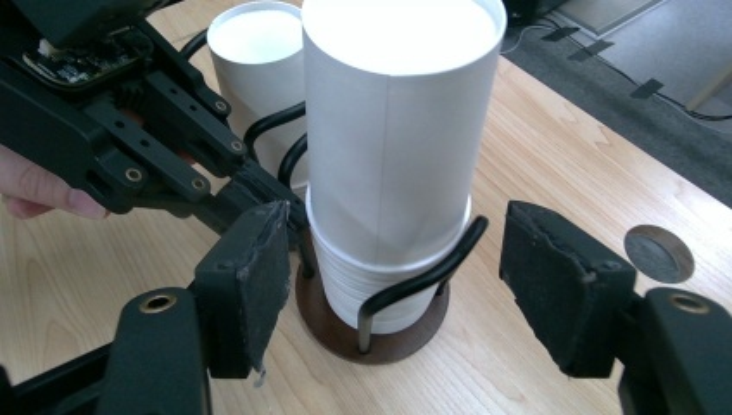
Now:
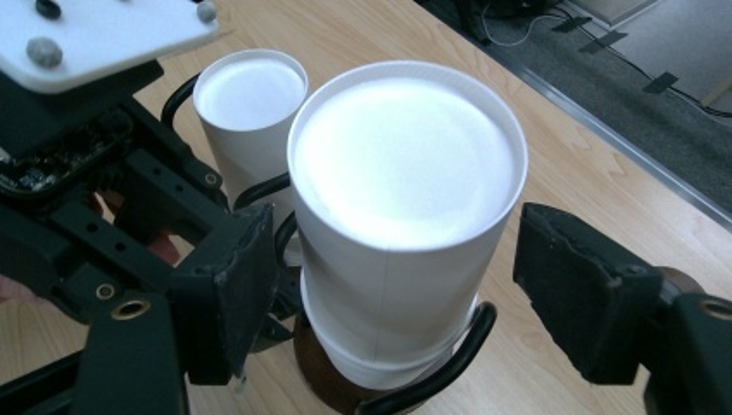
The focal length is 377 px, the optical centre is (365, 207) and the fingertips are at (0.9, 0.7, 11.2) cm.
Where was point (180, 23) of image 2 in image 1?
out of view
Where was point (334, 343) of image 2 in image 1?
[335, 248]
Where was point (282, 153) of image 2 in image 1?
[286, 90]
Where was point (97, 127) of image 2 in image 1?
[122, 42]
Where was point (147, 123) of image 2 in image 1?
[165, 49]
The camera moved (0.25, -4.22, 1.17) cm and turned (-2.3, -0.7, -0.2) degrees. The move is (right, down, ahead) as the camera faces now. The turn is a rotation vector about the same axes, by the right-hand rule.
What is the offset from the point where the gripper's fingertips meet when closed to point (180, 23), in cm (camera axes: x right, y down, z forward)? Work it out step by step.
Match in image 1: out of view, so can't triangulate
Depth by eye: about 10.9 cm
Right of the camera = (x - centre x) * depth / focal length = (180 - 365) * 10.9 / 377 = -5.3 cm
Down from the camera = (y - centre y) * depth / focal length = (23 - 207) * 10.9 / 377 = -5.3 cm
Offset = (right, down, depth) - fingertips = (-5.3, -5.3, 10.9) - (0.9, 0.7, 11.2) = (-6.2, -6.0, -0.3) cm
Is that point where the fingertips would close? no
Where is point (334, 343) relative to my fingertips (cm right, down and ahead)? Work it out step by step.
Match in image 1: (335, 248)
Lens distortion: small
With the camera's turn undone = (335, 248) rotated by (2.3, 0.7, 0.2) degrees = (340, 233)
Parallax in y = 233 - 343 = -110 px
Pixels from centre = 233 - 207 = 26 px
Depth = (focal length * move down - pixels from centre * move ahead) / parallax = (377 * (-4.22) - 26 * 1.17) / (-110) = (-1590.94 - 30.42) / (-110) = -1621.36 / (-110) = 14.7 cm
Right of the camera = (x - centre x) * depth / focal length = (334 - 365) * 14.7 / 377 = -1.2 cm
Down from the camera = (y - centre y) * depth / focal length = (343 - 207) * 14.7 / 377 = 5.3 cm
Offset = (right, down, depth) - fingertips = (-1.2, 5.3, 14.7) - (0.9, 0.7, 11.2) = (-2.1, 4.6, 3.5) cm
Is that point where the fingertips would close? no
